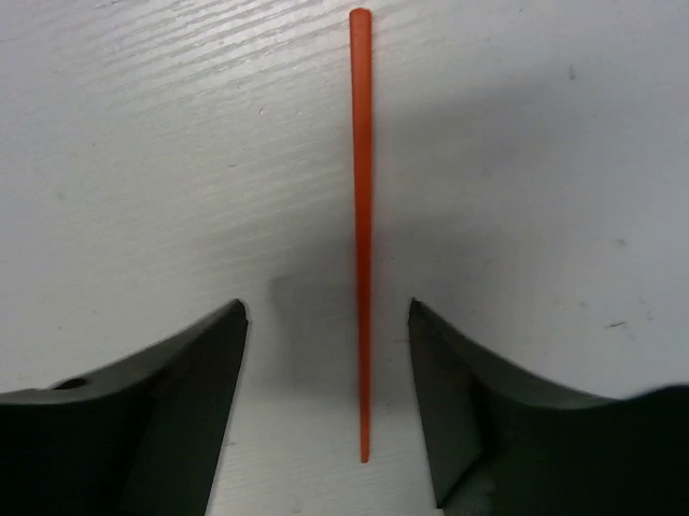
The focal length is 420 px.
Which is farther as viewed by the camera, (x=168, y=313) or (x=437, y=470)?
(x=168, y=313)

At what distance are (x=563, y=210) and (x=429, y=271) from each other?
5.4 centimetres

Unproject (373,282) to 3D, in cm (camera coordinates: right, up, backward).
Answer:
(1.1, -0.7, -16.6)

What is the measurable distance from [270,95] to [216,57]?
2.0cm

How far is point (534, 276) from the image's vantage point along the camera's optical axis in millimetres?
164

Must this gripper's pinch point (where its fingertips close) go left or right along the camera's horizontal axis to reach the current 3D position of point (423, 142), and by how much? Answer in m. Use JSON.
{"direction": "right", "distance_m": 0.033}

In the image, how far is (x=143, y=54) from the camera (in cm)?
13.6

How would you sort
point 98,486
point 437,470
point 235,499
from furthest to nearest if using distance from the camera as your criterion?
point 235,499
point 437,470
point 98,486

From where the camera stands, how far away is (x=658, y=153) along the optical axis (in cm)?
14.5

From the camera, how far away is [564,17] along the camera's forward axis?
0.130 metres

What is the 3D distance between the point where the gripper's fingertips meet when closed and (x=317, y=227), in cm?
3.2

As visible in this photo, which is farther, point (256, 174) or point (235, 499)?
point (235, 499)

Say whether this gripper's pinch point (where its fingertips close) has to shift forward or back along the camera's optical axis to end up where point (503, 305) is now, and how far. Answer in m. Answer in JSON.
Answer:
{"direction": "forward", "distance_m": 0.020}

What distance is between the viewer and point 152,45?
0.442ft

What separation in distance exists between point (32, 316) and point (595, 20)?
23.6cm

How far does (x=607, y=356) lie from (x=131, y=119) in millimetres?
209

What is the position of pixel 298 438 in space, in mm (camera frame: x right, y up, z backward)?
(-22, -83, -200)

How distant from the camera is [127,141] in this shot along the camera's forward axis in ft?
0.481

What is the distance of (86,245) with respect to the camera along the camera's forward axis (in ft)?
0.533

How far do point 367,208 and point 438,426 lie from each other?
79 millimetres

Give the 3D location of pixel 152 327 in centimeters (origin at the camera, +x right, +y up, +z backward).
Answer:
(-8.1, -2.6, -17.7)

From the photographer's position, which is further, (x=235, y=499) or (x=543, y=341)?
(x=235, y=499)

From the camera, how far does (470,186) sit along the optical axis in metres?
0.151

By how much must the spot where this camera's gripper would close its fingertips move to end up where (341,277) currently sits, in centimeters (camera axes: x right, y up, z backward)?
(0.5, 1.1, -1.6)

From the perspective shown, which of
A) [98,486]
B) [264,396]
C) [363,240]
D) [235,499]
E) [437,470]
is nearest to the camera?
[98,486]

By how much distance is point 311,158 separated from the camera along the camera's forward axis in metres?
0.148

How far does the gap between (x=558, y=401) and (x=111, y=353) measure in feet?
0.589
